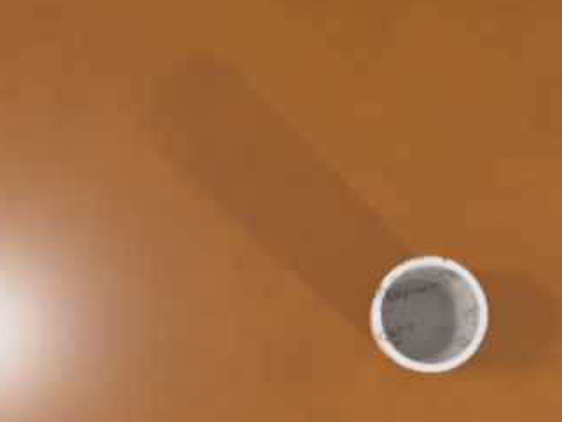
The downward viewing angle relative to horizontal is 81 degrees.
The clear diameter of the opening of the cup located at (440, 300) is 5.6cm.
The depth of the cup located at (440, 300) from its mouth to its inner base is 8.8cm.
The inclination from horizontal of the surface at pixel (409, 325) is 0 degrees.
